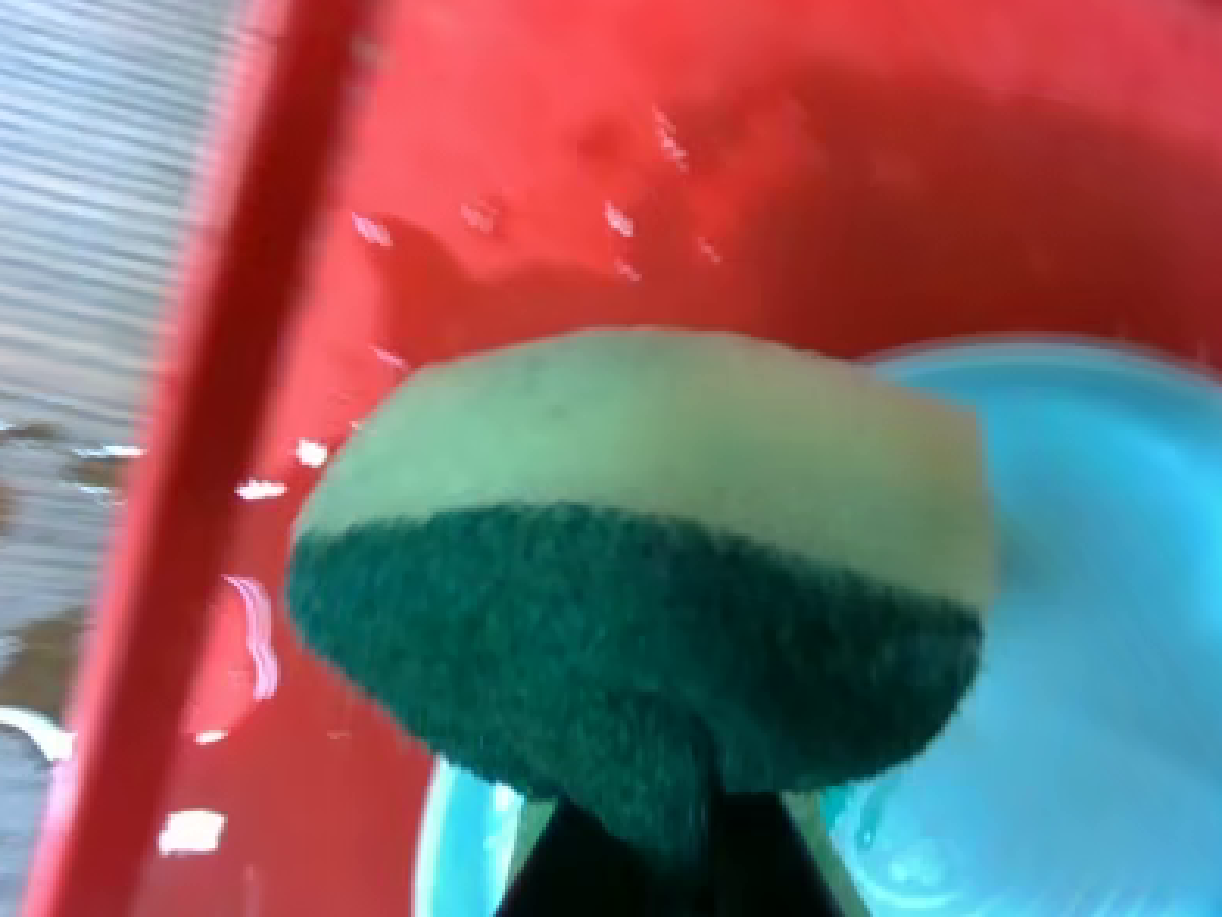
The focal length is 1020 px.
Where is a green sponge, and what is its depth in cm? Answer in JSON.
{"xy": [646, 553], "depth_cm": 7.3}
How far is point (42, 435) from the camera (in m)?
0.158
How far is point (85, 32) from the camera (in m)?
0.148
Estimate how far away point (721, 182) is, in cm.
16.2
